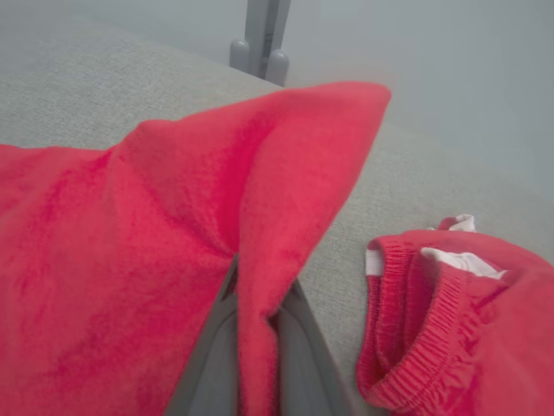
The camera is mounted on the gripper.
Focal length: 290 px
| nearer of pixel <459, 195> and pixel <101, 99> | pixel <101, 99> |
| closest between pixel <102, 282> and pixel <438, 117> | pixel <102, 282> |
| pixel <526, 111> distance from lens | 0.472 m |
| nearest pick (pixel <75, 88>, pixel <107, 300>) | pixel <107, 300> |
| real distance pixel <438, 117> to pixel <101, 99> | 0.539 m |
